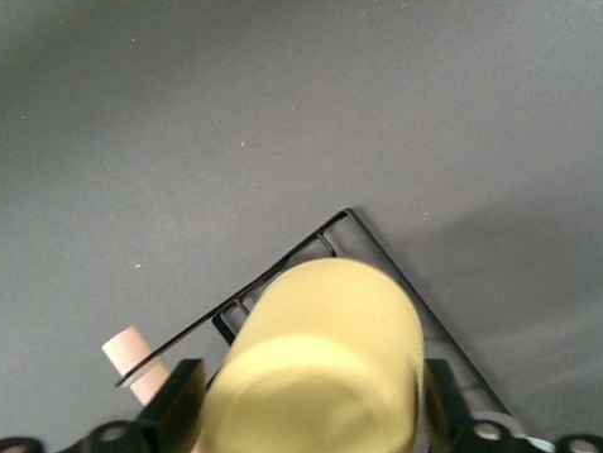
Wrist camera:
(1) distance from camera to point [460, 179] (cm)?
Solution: 31.5
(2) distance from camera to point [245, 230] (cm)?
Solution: 36.0
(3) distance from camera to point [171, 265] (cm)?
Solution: 37.9
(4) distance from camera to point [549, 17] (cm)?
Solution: 28.7
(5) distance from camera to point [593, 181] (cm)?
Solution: 29.3
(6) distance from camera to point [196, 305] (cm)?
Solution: 37.7
